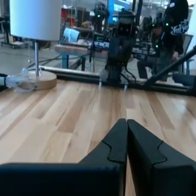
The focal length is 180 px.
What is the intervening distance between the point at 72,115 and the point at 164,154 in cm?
35.5

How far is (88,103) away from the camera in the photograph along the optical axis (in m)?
0.46

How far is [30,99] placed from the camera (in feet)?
1.49

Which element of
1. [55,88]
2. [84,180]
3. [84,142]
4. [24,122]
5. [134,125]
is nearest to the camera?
[84,180]

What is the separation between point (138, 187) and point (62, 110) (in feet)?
1.16

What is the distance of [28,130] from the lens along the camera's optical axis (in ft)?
1.13

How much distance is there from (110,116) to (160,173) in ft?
1.18

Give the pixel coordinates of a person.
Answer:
[174,21]

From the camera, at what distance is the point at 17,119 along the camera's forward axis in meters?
0.37

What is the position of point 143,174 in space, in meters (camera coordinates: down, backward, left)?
(0.031, -0.070, -0.018)

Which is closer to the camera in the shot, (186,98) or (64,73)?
(186,98)

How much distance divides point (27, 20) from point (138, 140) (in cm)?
56.8

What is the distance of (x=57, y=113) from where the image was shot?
409mm

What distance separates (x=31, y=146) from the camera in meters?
0.31

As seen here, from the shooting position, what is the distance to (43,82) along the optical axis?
52.7cm

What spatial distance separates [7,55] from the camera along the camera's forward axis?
10.427ft

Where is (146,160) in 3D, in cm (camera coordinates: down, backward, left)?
(2.4, -6.5, -1.8)

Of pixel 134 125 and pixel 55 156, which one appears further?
pixel 55 156
